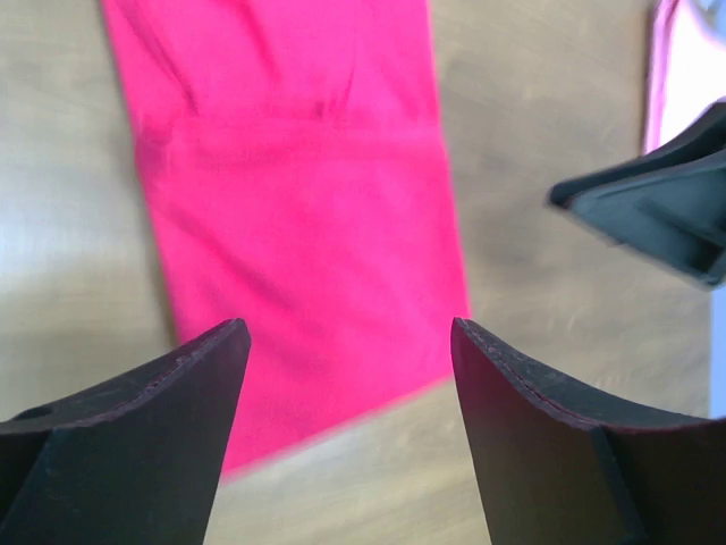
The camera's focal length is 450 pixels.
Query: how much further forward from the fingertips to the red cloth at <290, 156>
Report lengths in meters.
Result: 0.129 meters
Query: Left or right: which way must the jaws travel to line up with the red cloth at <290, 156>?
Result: Left
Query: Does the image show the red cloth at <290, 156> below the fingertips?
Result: No
